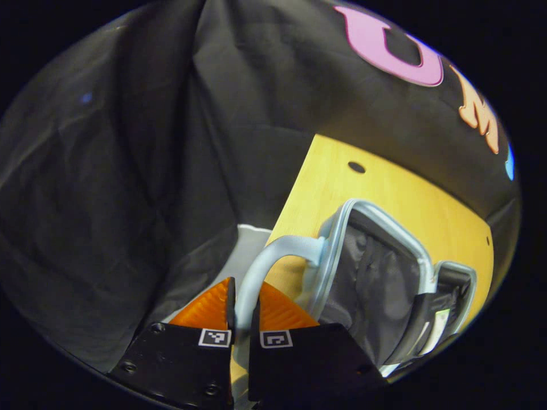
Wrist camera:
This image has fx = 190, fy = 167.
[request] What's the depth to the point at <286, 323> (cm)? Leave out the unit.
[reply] 7.5
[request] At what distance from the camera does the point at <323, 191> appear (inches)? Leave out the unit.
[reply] 15.4
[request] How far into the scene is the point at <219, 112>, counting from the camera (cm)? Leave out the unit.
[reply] 51.1
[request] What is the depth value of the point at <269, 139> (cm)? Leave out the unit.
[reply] 59.6
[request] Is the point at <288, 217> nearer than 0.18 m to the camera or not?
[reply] No
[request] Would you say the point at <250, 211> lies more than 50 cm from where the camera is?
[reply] Yes
